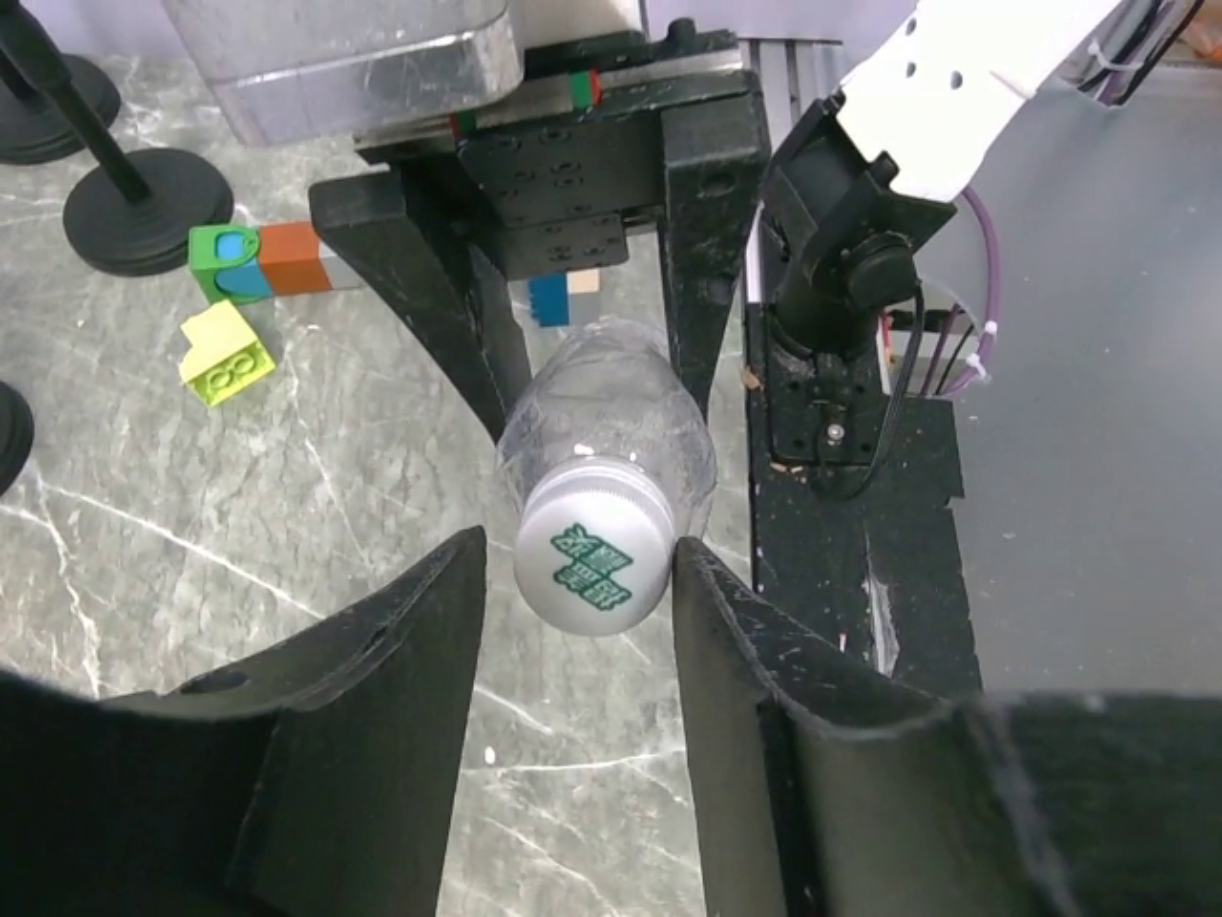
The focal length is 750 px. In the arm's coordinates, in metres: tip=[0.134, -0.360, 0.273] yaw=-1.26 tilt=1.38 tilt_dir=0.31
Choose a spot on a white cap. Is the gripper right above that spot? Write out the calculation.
White cap: pixel (596, 533)
Spot straight below the gripper: (578, 552)
Error right in the image ~ 0.004 m
Error up in the image ~ -0.002 m
Image right, in the arm's axes = (cos(yaw), sin(yaw)) = (cos(-1.26), sin(-1.26)) = (0.306, -0.952)
Image up, in the arm's axes = (-sin(yaw), cos(yaw)) = (0.952, 0.306)
Move = error right * image right + error up * image up = 0.004 * (0.306, -0.952) + (-0.002) * (0.952, 0.306) = (-0.001, -0.004) m
New position = tip + move = (0.134, -0.360) + (-0.001, -0.004) = (0.133, -0.364) m
Length of the move = sqrt((-0.001)**2 + (-0.004)**2) = 0.004 m
Lined up (within 0.02 m)? 0.004 < 0.02, so yes
